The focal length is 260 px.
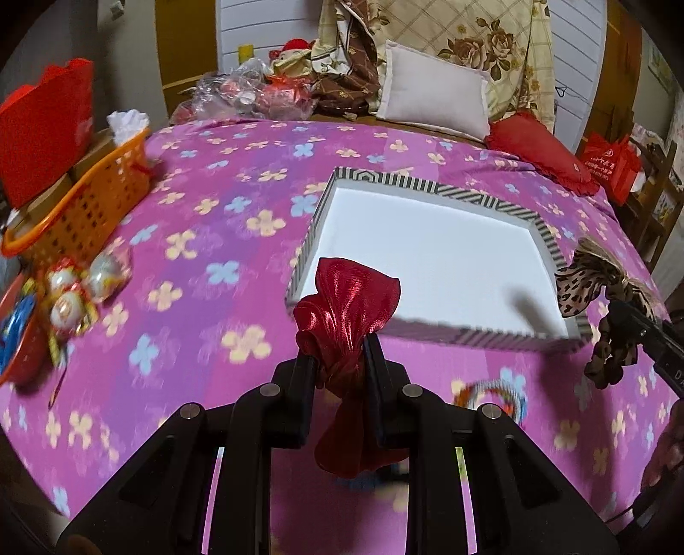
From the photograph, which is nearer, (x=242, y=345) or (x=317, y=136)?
(x=242, y=345)

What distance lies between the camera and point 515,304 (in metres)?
0.253

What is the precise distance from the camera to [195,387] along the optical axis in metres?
0.186

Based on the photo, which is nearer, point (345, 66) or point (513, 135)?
point (513, 135)

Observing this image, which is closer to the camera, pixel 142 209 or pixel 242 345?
pixel 242 345

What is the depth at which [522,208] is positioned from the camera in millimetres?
322

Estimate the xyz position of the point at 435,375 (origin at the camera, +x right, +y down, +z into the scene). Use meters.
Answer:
(0.084, 0.083, 0.204)

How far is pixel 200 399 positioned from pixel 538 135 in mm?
1034

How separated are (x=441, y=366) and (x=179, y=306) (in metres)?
0.259

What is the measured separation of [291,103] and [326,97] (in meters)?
0.119

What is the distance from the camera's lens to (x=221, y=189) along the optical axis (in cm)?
37.1

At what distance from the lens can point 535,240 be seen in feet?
1.055

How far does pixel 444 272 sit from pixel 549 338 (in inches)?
5.42

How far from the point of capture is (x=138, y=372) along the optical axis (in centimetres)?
18.4

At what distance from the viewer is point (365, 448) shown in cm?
8.5

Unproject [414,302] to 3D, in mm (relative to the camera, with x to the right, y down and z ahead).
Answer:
(75, 23, 249)

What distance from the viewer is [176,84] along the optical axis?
80.8 cm

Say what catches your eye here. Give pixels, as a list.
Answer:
- leopard hair tie (583, 287)
- shiny red satin hair tie (348, 308)
- orange basket (85, 204)
- colourful beaded bracelet (492, 389)
